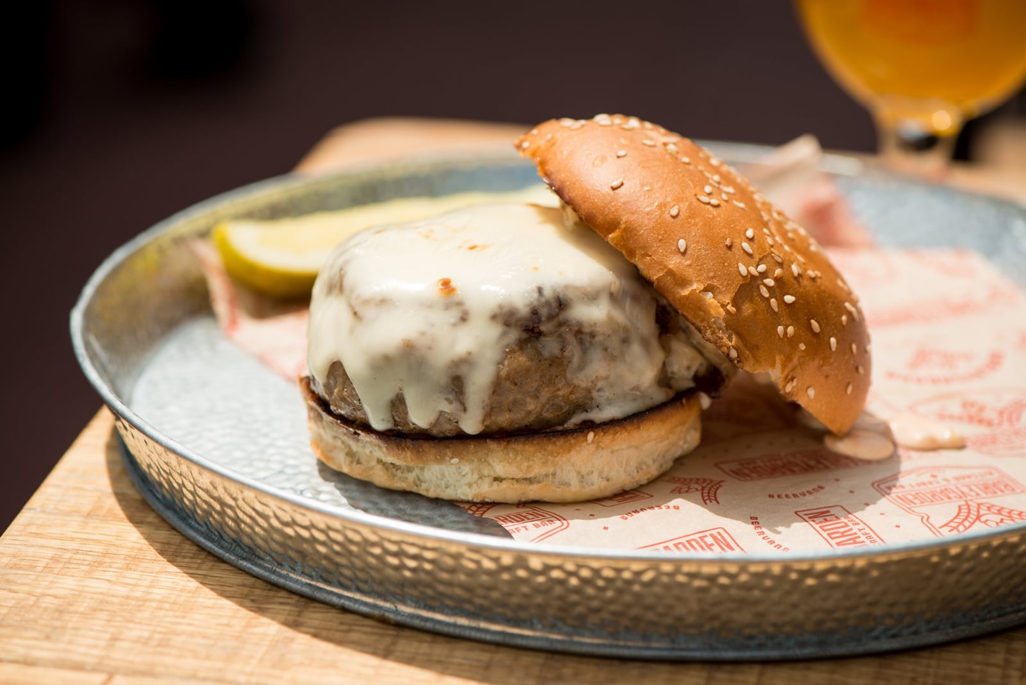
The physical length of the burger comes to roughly 132 mm.
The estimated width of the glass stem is 21 mm.
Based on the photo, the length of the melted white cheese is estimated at 94 mm.
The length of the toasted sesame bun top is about 103 mm.
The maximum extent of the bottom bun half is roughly 93 mm.
